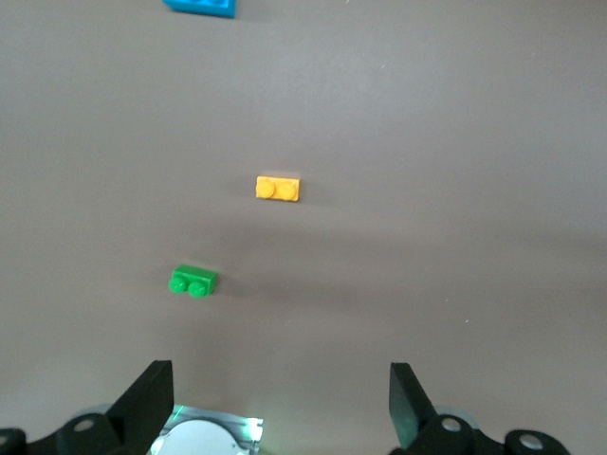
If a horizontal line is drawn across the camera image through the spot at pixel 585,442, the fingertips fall above it.
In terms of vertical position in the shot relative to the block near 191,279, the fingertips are further down.
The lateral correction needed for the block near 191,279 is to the left.
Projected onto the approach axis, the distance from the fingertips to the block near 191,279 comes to 41.2 cm.
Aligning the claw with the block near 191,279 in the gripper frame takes 17.3 cm to the left and 4.9 cm down.
